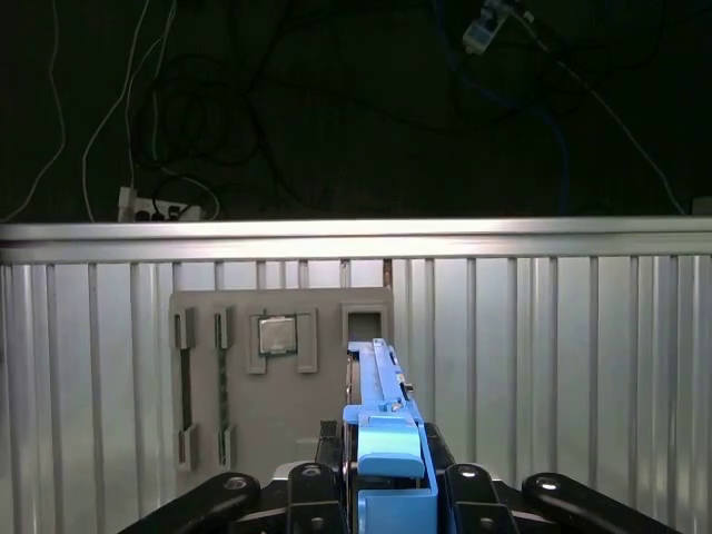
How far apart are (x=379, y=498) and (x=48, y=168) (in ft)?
4.83

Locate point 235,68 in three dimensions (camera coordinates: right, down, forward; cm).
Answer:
(-34.0, -57.4, 122.8)

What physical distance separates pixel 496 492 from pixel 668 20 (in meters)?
1.63

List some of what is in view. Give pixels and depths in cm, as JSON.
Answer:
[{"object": "disk", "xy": [376, 384], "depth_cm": 17.9}]

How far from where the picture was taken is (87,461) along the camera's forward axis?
0.42m

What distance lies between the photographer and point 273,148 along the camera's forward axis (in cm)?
123.5

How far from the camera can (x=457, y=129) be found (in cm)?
124.9

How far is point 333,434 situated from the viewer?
0.14 meters

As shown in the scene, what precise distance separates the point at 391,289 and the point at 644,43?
52.49 inches

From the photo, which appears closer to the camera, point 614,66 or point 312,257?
point 312,257

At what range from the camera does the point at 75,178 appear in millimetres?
1235

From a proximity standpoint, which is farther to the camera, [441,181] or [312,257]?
[441,181]

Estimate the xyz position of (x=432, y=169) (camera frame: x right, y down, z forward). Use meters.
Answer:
(0.216, -0.293, 1.250)

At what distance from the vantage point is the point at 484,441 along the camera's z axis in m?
0.43

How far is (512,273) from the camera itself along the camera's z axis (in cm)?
42.3

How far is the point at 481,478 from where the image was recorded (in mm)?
111

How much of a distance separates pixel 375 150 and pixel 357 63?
0.25 meters
